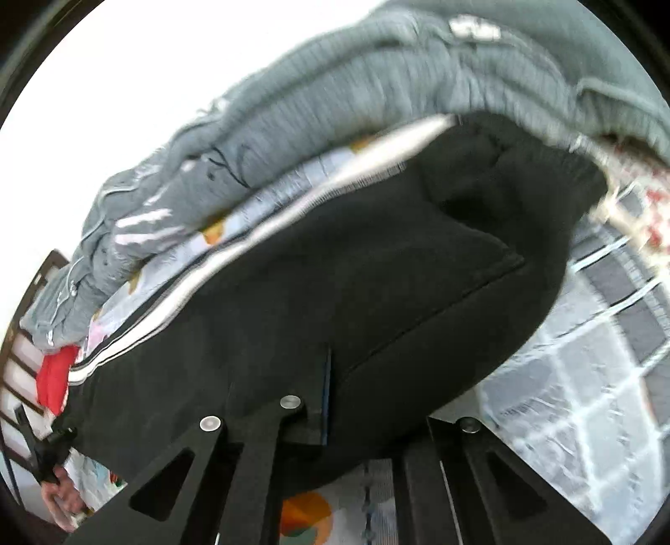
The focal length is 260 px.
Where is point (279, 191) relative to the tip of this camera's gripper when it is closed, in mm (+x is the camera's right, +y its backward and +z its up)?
(-79, -185, 158)

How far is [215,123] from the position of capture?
250 millimetres

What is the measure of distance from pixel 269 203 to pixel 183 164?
0.14m

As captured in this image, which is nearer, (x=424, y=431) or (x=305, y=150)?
(x=424, y=431)

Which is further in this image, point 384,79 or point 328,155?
point 328,155

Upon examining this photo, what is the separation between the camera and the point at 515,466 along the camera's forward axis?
0.04 metres

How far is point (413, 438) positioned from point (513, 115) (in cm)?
30.9

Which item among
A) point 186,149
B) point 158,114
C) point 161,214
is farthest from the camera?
point 158,114

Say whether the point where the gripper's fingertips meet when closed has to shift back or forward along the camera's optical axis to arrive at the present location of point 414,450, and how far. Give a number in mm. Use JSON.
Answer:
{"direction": "back", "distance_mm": 71}

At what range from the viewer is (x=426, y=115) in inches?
9.40

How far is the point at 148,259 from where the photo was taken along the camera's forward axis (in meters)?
0.39

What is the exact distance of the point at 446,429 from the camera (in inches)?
2.56

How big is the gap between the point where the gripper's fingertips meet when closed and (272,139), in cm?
25.1

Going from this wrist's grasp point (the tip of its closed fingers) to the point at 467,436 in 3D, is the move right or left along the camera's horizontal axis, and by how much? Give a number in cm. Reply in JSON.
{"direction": "right", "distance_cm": 3.6}

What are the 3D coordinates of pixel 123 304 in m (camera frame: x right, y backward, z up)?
(-0.440, -0.389, -0.039)

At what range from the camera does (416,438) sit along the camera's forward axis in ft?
0.21

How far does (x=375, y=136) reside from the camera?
0.27 metres

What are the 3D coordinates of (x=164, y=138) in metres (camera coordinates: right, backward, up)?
(-0.464, -0.486, 0.388)

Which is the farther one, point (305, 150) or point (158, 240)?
point (158, 240)

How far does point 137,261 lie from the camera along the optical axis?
0.38 m

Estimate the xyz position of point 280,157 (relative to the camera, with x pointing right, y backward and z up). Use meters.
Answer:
(-0.071, -0.276, 0.152)

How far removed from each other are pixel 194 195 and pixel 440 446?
36.1cm

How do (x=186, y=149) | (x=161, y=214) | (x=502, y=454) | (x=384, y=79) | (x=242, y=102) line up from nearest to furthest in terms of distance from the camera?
(x=502, y=454)
(x=384, y=79)
(x=242, y=102)
(x=186, y=149)
(x=161, y=214)

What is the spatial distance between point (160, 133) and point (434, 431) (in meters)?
0.79

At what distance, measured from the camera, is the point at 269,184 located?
320 millimetres

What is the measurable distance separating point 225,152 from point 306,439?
0.31 m
